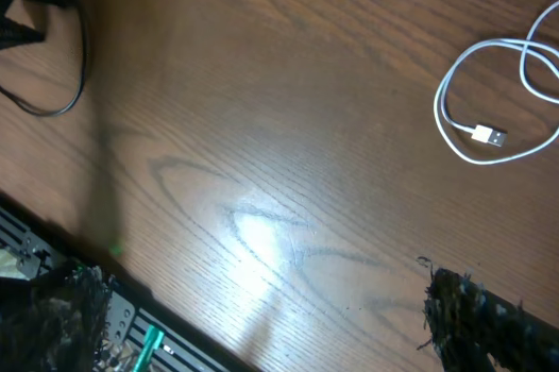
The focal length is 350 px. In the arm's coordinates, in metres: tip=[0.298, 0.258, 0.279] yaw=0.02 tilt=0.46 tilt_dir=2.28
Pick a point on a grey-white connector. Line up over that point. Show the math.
Grey-white connector: pixel (485, 134)
Where the gripper would land: (340, 190)
Offset right in the picture ≈ 0.131 m
Offset up in the picture ≈ 0.058 m
Picture right, in the arm's axes = (cos(yaw), sin(yaw)) = (cos(0.02), sin(0.02)) = (1.000, 0.020)
Picture up, in the arm's axes = (-sin(yaw), cos(yaw)) = (-0.020, 1.000)
Move = offset right × picture right + offset up × picture up = 0.131 × (1.000, 0.020) + 0.058 × (-0.020, 1.000) = (0.130, 0.061) m
Target = tip + move = (0.298, 0.258) + (0.130, 0.061) = (0.428, 0.319) m
Distance to move = √(0.130² + 0.061²) = 0.144 m
Lined up before the move (within 0.02 m)? 0.144 ≥ 0.02, so no
